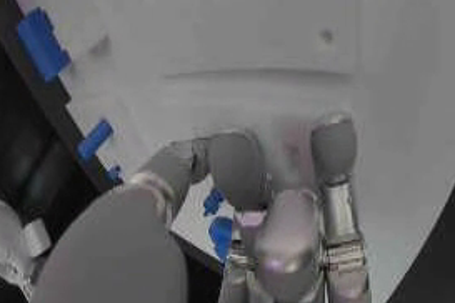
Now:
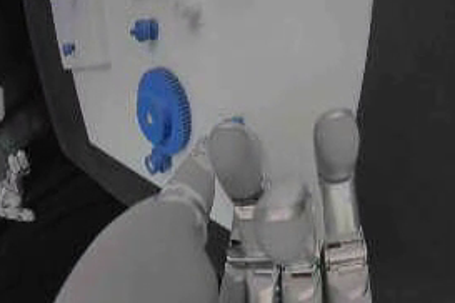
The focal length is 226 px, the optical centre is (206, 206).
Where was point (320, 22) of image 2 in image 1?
[378, 251]
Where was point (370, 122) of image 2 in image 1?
[404, 289]
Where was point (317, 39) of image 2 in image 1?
[373, 257]
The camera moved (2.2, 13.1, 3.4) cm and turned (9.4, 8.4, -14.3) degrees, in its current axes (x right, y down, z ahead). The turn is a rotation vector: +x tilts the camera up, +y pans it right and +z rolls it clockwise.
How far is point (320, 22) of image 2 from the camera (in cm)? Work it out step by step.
Same point in image 1: (378, 251)
Lens distortion: too large to triangulate
Estimated depth ≈ 8.3 cm
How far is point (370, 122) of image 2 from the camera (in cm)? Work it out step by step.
Same point in image 1: (404, 289)
Lens distortion: too large to triangulate
Estimated depth ≈ 9.1 cm
